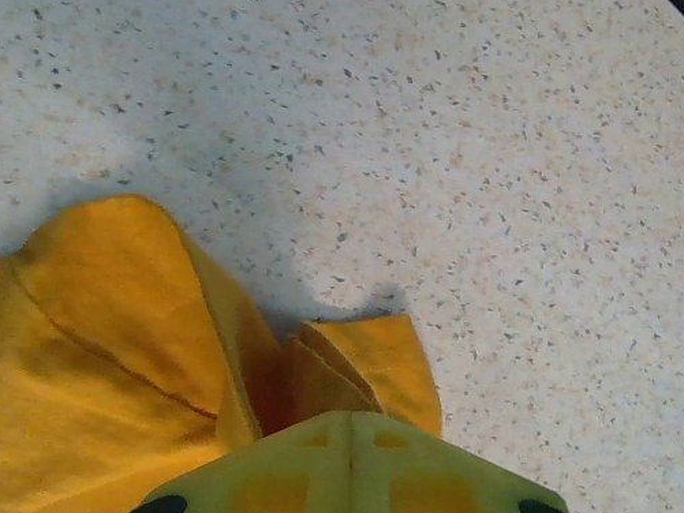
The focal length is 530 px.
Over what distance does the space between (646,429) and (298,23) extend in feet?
0.887

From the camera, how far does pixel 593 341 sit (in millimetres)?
268

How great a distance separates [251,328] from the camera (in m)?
0.188

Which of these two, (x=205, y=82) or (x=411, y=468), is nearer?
(x=411, y=468)

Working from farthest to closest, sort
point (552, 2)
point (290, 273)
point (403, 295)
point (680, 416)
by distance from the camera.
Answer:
point (680, 416) → point (552, 2) → point (403, 295) → point (290, 273)

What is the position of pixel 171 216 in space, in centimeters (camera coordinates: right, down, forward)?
(-5.9, -1.4, 18.4)

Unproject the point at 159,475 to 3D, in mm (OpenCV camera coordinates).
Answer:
(-62, 74, 180)

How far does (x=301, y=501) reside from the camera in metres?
0.072

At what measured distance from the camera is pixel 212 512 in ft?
0.200

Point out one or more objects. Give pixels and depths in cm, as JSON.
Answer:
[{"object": "t-shirt", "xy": [86, 370], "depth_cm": 16.7}]

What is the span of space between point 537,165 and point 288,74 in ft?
0.412

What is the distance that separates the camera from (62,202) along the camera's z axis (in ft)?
0.560

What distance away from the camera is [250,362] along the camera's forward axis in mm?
177

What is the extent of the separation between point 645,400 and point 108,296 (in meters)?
0.272

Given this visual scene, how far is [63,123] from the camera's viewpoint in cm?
17.0

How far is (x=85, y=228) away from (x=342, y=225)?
92 millimetres

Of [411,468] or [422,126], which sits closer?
[411,468]

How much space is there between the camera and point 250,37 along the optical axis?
0.634ft
